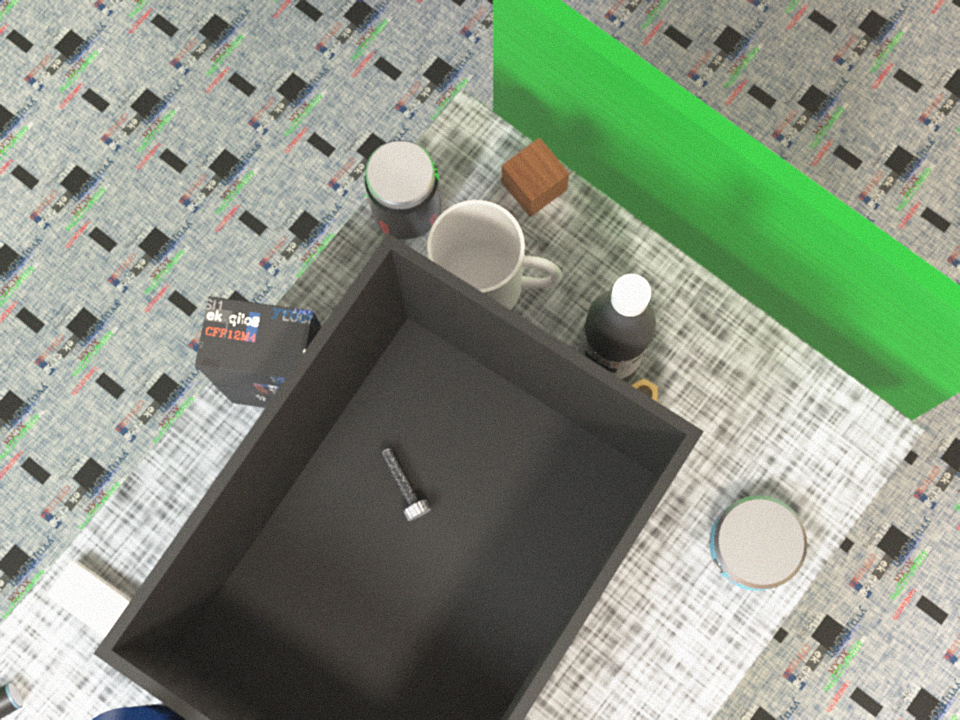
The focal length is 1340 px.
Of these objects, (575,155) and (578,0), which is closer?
(575,155)

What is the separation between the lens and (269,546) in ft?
4.095

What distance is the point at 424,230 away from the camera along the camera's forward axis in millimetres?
1302

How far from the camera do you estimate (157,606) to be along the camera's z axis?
1066mm

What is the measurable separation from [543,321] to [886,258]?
32.4cm

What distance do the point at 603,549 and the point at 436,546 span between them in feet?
0.510

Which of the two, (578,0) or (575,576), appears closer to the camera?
(575,576)

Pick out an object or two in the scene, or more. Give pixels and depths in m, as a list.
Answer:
- block [89,597]: 1.219 m
- bolt [406,489]: 1.244 m

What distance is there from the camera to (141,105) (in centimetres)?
236.1

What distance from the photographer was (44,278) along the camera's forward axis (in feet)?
7.516

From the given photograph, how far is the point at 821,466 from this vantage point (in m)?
1.262

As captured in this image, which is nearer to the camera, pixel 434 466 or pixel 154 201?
pixel 434 466

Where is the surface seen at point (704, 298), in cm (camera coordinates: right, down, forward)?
(21.8, -6.0, 130.1)

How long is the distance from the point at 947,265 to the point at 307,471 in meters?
1.422

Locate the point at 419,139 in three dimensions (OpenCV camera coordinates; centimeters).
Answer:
(-6.1, -22.1, 134.1)

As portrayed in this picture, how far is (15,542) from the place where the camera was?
2189 mm

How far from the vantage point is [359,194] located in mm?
2319

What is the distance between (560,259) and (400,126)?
1.103m
